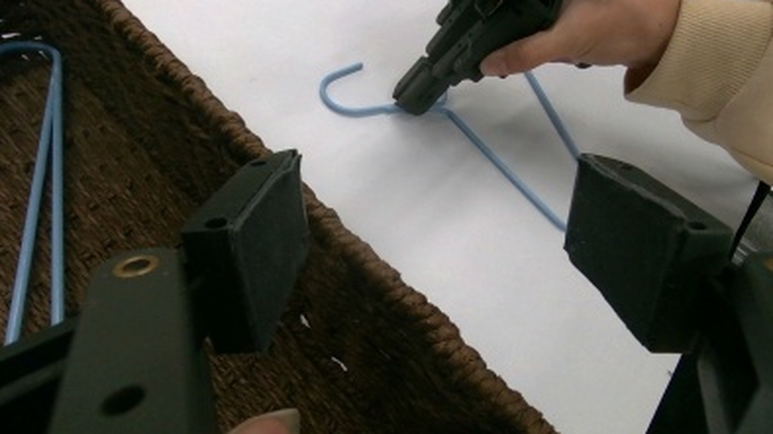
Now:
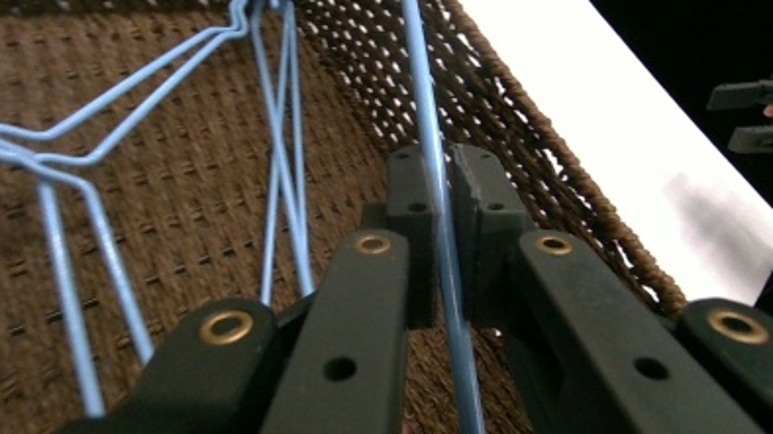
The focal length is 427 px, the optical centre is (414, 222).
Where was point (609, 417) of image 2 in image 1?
on the gripper
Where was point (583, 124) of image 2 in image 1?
hidden
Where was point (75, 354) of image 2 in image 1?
out of view
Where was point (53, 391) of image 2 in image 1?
out of view
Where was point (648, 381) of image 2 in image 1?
on the gripper
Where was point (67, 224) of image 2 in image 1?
out of view
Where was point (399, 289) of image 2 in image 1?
on the gripper
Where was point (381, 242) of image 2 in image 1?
on the gripper
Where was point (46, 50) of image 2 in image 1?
out of view
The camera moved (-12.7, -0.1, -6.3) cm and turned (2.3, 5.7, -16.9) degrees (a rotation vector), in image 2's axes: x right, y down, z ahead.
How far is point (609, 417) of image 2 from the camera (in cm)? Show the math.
Match in image 1: it moves with the camera, so can't triangulate
Estimated depth: about 5.1 cm
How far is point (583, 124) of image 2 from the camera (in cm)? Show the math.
Match in image 1: hidden, so can't triangulate
Estimated depth: about 46.7 cm
